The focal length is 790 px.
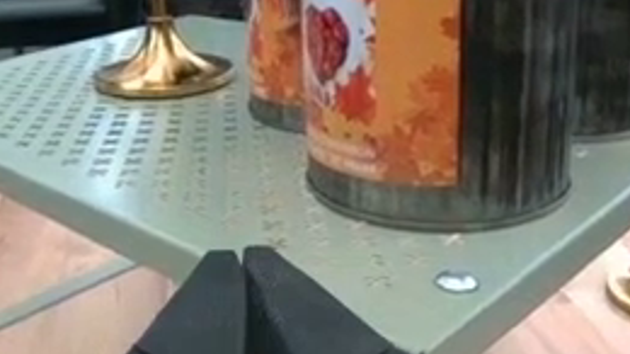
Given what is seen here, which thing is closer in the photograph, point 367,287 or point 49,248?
point 367,287

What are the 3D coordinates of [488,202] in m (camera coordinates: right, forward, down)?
(0.039, 0.195, 0.006)

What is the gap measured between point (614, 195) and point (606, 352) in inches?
9.57

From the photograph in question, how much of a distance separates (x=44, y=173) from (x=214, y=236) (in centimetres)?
7.7

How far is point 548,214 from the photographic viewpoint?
208 millimetres

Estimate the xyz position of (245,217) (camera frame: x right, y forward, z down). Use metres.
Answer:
(-0.019, 0.209, 0.010)

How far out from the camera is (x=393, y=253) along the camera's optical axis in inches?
7.56

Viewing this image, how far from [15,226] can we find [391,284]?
0.46m

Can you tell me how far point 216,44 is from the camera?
0.42m

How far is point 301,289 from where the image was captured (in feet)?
0.30

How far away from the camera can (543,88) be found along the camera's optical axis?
19.1cm

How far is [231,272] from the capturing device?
96 millimetres

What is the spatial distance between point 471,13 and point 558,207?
6.2cm

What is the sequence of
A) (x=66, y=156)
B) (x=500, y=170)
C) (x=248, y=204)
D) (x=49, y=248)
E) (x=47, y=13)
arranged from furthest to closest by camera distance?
(x=47, y=13), (x=49, y=248), (x=66, y=156), (x=248, y=204), (x=500, y=170)

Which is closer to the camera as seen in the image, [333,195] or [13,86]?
[333,195]

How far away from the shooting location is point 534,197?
7.94 inches

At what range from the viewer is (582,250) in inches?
7.99

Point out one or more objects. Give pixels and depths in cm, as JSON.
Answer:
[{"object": "shelf", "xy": [342, 263], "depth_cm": 18.4}]
